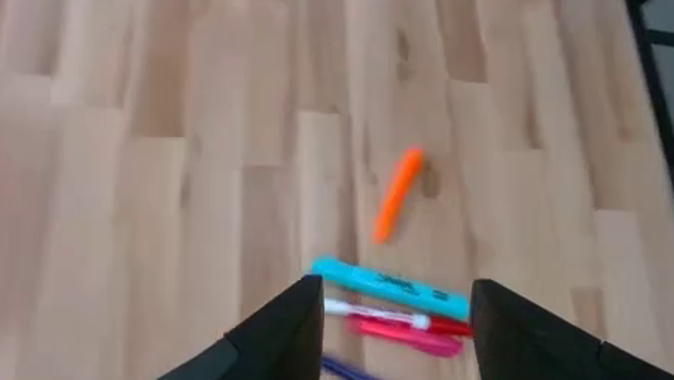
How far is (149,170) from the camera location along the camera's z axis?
0.362 meters

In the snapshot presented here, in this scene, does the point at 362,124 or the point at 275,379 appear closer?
the point at 275,379

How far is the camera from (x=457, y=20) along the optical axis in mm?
472

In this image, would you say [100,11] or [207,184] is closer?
[207,184]

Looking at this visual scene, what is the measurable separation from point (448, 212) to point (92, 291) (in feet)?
0.883

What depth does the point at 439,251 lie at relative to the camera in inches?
15.06

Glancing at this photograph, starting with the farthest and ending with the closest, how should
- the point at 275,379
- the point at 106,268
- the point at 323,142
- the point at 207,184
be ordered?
the point at 323,142, the point at 207,184, the point at 106,268, the point at 275,379

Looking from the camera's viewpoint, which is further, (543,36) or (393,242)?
(543,36)

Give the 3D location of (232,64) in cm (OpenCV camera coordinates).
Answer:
(-8.5, -10.2, 40.6)

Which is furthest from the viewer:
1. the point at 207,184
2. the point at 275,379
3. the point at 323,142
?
the point at 323,142

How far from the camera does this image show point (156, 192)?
14.05 inches

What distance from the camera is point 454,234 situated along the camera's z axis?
1.280ft

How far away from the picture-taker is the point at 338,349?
340 millimetres

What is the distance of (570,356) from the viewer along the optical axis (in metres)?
0.067

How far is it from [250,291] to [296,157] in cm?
11.1

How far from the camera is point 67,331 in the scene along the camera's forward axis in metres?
0.313

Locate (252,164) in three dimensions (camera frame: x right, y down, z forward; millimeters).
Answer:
(-65, -19, 378)

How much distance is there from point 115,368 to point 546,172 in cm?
37.8

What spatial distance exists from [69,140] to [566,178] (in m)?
0.410

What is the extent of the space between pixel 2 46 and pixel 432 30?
1.154ft

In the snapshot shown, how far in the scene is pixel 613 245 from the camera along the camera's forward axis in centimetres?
41.7

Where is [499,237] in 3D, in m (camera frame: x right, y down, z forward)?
(0.137, 0.040, 0.397)

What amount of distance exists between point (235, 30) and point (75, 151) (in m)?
0.160
